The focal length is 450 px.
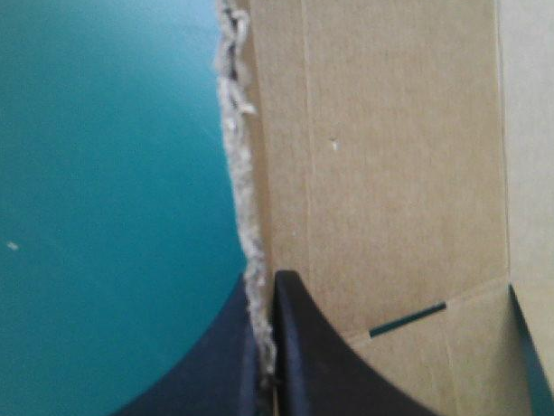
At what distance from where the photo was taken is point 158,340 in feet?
1.157

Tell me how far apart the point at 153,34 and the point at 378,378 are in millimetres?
343

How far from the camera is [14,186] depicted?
38.8cm

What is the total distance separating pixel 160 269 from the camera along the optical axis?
0.352 m

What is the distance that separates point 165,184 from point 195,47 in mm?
110

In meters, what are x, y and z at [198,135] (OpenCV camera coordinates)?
(-0.061, -0.056, 0.342)

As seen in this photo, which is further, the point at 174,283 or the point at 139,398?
the point at 174,283

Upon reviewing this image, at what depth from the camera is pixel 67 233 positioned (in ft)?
1.229

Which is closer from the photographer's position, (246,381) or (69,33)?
(246,381)

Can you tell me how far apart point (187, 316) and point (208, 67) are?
0.628 feet

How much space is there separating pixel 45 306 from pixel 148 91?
7.90 inches

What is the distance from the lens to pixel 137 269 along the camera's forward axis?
357 mm

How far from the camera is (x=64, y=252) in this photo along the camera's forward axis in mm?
375

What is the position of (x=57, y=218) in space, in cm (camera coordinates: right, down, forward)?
(-18.5, 0.9, 37.7)

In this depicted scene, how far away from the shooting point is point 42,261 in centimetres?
38.2

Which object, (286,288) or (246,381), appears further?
(286,288)

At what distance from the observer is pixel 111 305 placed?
1.194 ft
